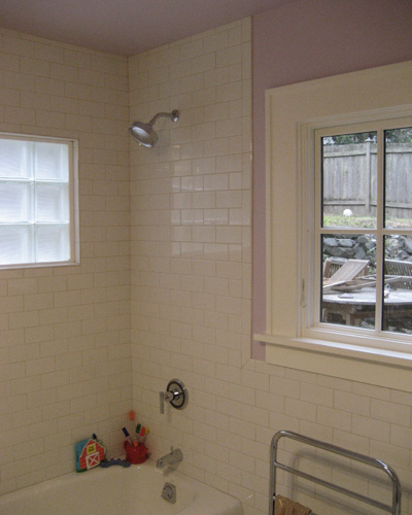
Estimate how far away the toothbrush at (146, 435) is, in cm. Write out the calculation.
Edges: (145, 427), (145, 443)
True size across the line of sight: about 9.4 cm
Size in pixels = 443 - 427 = 16 px
Focal length: about 550 px
Distance from the camera = focal length * true size / size in pixels = 550 * 9.4 / 16 = 323.1 cm
